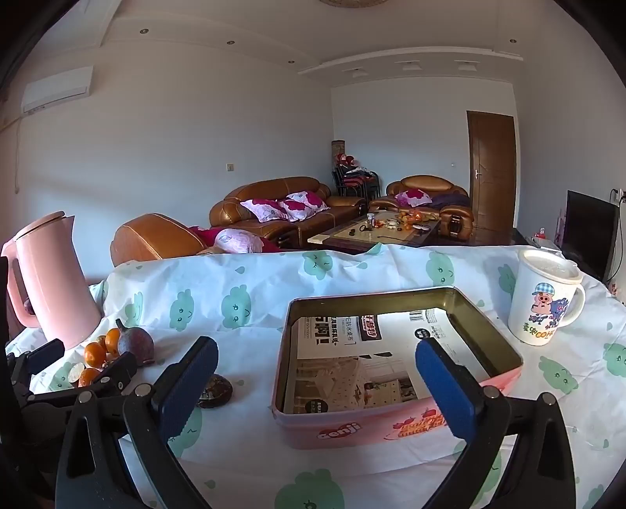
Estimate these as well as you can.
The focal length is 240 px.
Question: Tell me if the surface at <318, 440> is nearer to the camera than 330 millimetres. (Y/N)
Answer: Y

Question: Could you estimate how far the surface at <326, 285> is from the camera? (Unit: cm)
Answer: 30.7 centimetres

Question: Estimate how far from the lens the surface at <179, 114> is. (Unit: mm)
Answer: 1888 millimetres

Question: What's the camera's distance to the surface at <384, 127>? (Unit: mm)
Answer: 3751 millimetres

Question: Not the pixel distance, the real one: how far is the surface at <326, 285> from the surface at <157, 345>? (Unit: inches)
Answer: 9.5 inches

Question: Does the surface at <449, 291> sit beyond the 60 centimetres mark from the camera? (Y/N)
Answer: N

